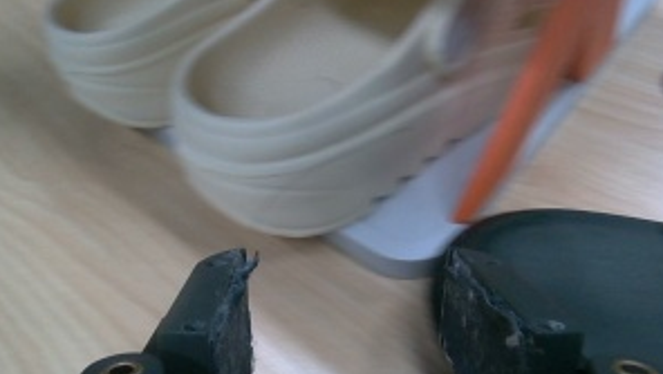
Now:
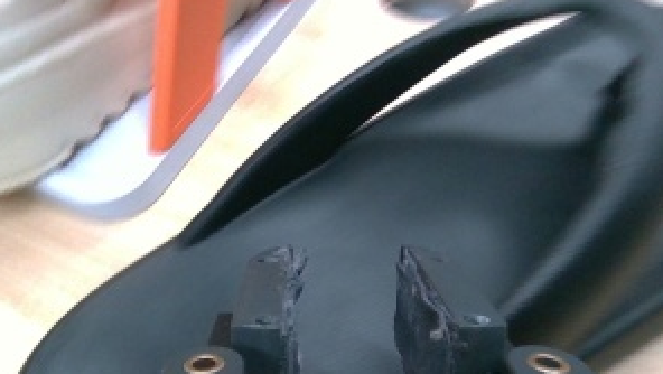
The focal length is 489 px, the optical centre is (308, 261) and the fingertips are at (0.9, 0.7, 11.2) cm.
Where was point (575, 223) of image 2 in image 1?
out of view
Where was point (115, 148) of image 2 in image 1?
[410, 208]
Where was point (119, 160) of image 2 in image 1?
[415, 220]
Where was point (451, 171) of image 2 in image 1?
out of view
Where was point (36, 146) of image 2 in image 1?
[355, 199]
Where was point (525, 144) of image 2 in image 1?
out of view
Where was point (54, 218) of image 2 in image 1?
[344, 263]
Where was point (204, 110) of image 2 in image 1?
[502, 185]
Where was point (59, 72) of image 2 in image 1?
[397, 135]
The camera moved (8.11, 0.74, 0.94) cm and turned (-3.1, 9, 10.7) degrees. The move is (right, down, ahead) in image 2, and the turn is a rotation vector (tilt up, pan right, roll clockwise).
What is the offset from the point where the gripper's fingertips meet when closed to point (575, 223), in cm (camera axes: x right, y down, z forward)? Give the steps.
In image 1: out of view, so can't triangulate
Estimated depth ≈ 10.5 cm
Right of the camera = (x - centre x) × depth / focal length = (575 - 308) × 10.5 / 489 = 5.7 cm
Down from the camera = (y - centre y) × depth / focal length = (223 - 261) × 10.5 / 489 = -0.8 cm
Offset = (right, down, depth) - fingertips = (5.7, -0.8, 10.5) - (0.9, 0.7, 11.2) = (4.8, -1.5, -0.7) cm
Would closing now pinch that exact spot? maybe
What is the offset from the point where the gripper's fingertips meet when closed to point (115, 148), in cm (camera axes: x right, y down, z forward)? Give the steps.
In image 1: (410, 208)
Lens distortion: small
Without the rotation = (410, 208) rotated by (3.1, -9, -10.7) degrees = (319, 172)
Parallax in x = 319 - 115 = 204 px
Pixels from centre = 319 - 308 = 11 px
Depth = (focal length × move right - pixels from centre × move ahead) / parallax = (489 × 8.11 - 11 × 0.94) / 204 = (3965.79 - 10.34) / 204 = 3955.45 / 204 = 19.4 cm
Right of the camera = (x - centre x) × depth / focal length = (115 - 308) × 19.4 / 489 = -7.7 cm
Down from the camera = (y - centre y) × depth / focal length = (148 - 261) × 19.4 / 489 = -4.5 cm
Offset = (right, down, depth) - fingertips = (-7.7, -4.5, 19.4) - (0.9, 0.7, 11.2) = (-8.6, -5.2, 8.2) cm
Would closing now pinch that exact spot? no
